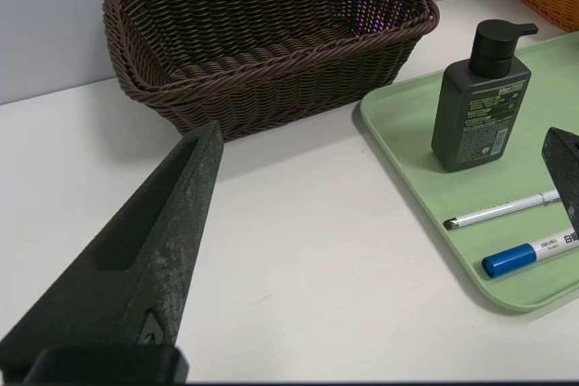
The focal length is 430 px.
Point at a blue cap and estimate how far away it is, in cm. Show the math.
Position in the image: (518, 257)
Edge pixels: (483, 269), (534, 251)
Size in pixels = √((534 − 483)² + (269 − 251)²) = 54 px
Actual size ≈ 4.1 cm
Distance from the camera = focal length × actual size ÷ size in pixels = 430 × 4.1 ÷ 54 = 32.6 cm
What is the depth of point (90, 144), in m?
0.434
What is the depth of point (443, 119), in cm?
37.4
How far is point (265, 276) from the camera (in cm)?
33.3
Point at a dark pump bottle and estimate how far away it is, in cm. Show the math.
Position in the image: (485, 80)
Edge pixels: (441, 87), (520, 103)
Size in pixels = √((520 − 441)² + (103 − 87)²) = 81 px
Actual size ≈ 6.8 cm
Distance from the camera = focal length × actual size ÷ size in pixels = 430 × 6.8 ÷ 81 = 36.1 cm
